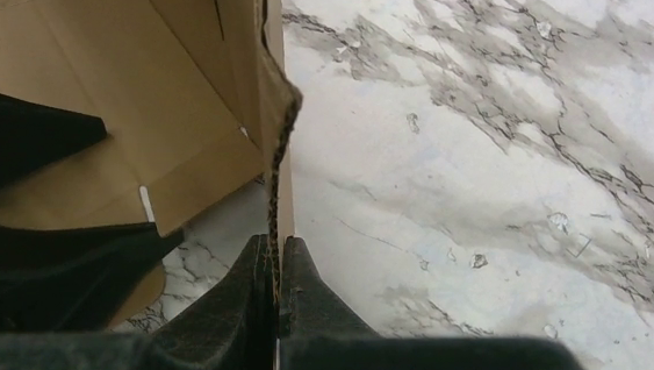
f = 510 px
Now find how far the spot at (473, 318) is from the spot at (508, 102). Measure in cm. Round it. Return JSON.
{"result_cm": 12}
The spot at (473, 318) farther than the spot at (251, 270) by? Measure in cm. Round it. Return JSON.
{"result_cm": 12}
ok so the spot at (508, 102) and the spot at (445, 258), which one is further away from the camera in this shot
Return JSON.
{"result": "spot at (508, 102)"}
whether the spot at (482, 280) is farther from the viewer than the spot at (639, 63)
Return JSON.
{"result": false}
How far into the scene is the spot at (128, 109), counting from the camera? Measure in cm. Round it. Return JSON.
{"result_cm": 27}
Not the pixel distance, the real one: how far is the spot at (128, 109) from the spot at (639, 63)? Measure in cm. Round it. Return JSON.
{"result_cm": 28}
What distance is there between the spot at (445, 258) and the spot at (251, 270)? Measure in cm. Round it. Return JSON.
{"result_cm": 15}
